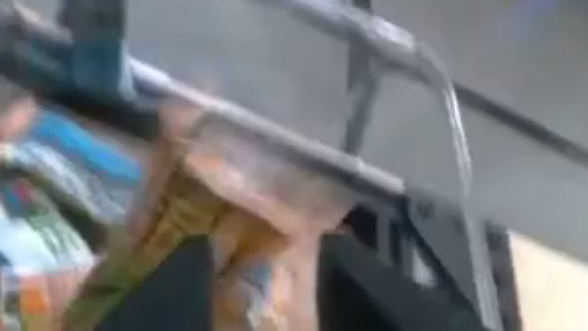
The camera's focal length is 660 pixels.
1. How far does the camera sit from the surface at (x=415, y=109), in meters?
About 0.28 meters.
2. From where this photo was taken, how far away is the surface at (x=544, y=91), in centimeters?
236 centimeters, roughly.
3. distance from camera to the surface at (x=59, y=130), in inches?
It's about 10 inches away.
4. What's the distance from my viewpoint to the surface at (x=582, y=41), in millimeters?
About 2732 millimeters.
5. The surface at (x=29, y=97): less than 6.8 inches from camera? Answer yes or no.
no
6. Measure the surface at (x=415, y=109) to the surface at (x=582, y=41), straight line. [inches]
Around 107 inches.
